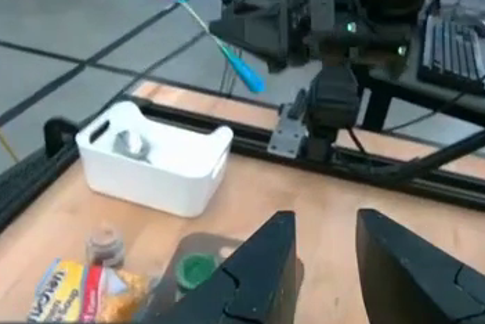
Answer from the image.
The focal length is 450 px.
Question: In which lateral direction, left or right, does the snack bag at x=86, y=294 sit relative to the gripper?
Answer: left

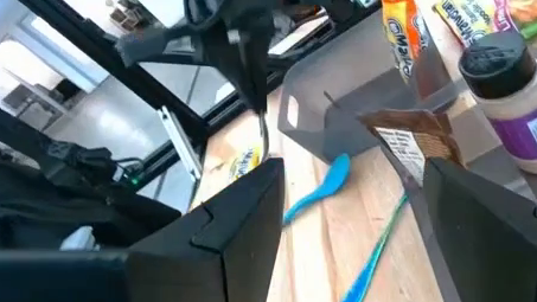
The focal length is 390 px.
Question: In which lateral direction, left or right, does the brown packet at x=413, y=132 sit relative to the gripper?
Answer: right

